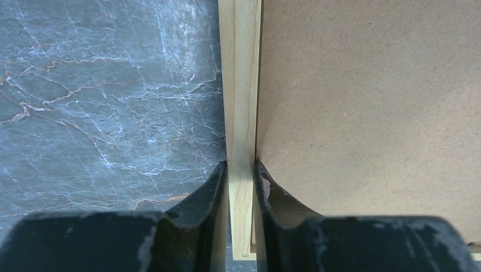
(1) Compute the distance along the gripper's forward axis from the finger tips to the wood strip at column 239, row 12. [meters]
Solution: 0.022
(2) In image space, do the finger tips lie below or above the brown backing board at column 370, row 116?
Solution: below
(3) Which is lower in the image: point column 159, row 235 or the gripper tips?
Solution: point column 159, row 235
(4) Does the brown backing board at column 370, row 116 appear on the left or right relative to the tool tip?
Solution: right
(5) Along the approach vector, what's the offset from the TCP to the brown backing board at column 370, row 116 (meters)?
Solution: 0.011
